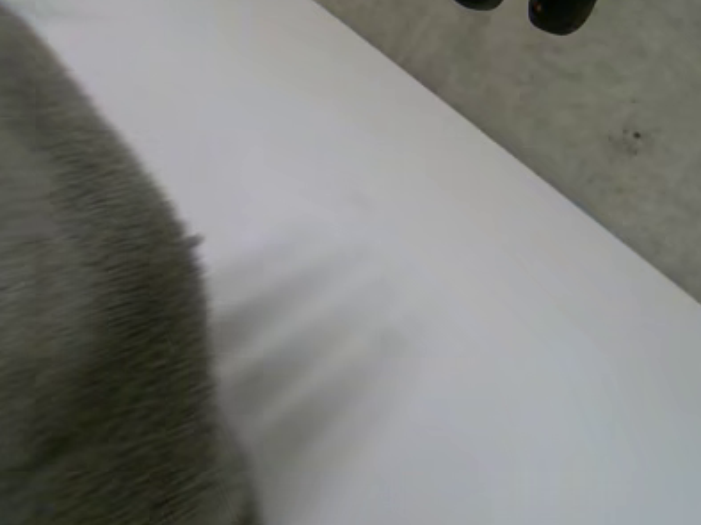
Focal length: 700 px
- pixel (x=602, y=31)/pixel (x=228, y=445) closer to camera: pixel (x=228, y=445)
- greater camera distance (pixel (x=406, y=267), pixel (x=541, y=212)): pixel (x=541, y=212)
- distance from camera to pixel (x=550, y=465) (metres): 0.38
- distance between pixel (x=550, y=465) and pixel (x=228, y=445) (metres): 0.18
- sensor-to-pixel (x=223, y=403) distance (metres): 0.30
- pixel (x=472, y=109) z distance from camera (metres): 0.67
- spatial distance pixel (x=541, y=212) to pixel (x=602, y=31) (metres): 0.16
